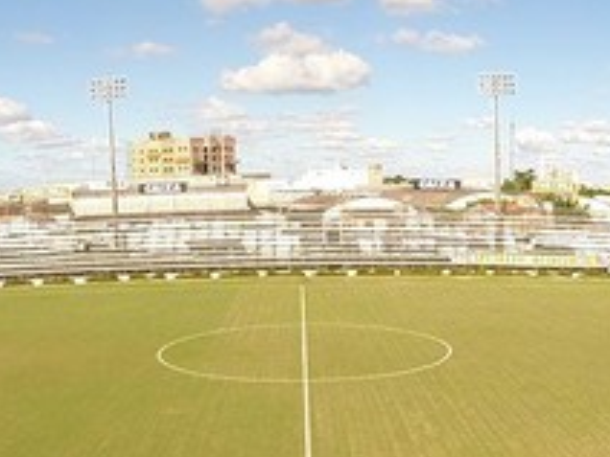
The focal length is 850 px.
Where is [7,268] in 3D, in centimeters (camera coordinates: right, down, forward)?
(-2642, 387, 7557)

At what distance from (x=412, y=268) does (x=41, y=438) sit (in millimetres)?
49596

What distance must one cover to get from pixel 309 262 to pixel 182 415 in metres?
44.4

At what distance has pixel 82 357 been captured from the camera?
42573 millimetres

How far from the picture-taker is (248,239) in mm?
78060

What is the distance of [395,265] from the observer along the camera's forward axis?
75.6 metres

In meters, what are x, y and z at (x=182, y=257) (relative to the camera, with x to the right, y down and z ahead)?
(-11.08, 2.90, 77.18)

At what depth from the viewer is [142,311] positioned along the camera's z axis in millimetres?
55910

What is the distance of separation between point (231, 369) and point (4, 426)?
11.1 meters

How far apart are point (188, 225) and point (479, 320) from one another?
35887 mm

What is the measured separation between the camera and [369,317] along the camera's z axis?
170 ft

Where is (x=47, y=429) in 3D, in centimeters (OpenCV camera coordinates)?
(-934, 742, 3046)

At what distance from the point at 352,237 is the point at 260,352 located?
36.4 meters

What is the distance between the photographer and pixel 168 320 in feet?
171

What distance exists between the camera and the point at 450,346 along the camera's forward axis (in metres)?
43.5

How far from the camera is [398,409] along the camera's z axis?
32196mm

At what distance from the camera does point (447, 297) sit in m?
59.8
